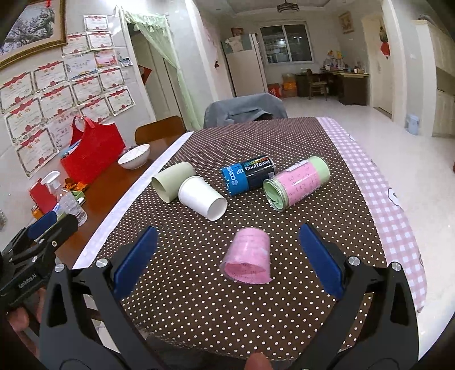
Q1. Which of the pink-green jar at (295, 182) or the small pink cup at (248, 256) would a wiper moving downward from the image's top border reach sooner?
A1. the pink-green jar

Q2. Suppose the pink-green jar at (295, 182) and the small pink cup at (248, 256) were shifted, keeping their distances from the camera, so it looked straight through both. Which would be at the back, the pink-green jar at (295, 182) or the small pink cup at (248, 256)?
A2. the pink-green jar

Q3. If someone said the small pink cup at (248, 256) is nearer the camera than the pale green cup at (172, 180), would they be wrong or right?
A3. right

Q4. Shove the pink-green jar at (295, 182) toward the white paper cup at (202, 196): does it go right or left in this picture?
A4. left

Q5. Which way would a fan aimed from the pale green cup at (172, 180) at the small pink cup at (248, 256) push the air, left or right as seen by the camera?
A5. right

